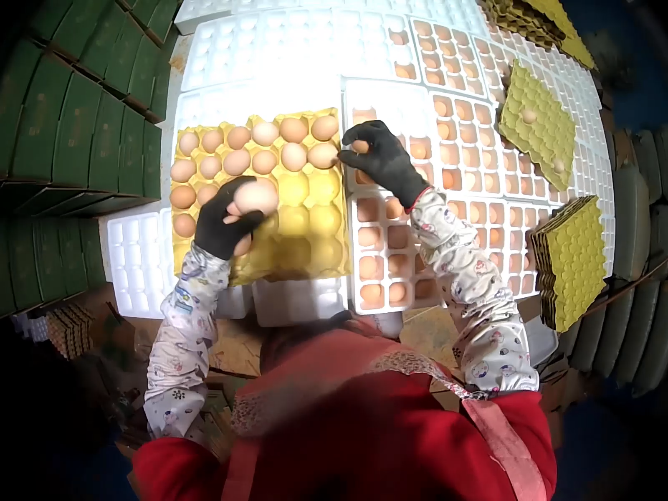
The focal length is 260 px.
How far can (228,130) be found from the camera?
38.5 centimetres

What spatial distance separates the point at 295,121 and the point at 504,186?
49.0cm

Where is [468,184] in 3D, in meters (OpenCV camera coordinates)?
(0.300, -0.146, 0.502)

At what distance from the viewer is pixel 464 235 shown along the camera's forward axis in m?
0.291

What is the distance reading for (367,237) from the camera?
0.521 m

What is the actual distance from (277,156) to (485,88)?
21.88 inches

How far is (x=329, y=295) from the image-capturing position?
22.49 inches

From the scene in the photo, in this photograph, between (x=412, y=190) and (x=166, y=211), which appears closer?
(x=412, y=190)

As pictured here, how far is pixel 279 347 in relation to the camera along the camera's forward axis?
0.464m

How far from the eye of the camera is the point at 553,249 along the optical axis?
439mm

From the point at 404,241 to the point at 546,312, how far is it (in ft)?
1.581

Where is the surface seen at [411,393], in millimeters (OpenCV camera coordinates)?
(83, 153, 235)

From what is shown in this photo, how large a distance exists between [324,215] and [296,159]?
10.0cm

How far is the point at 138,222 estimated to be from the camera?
46.1cm

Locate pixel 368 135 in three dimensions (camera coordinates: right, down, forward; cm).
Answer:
(4.6, -15.0, 31.1)

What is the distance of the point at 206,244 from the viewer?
27.7 centimetres

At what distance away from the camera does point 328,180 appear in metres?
0.405

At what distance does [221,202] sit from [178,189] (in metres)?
0.163

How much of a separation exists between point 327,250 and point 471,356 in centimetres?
26.8
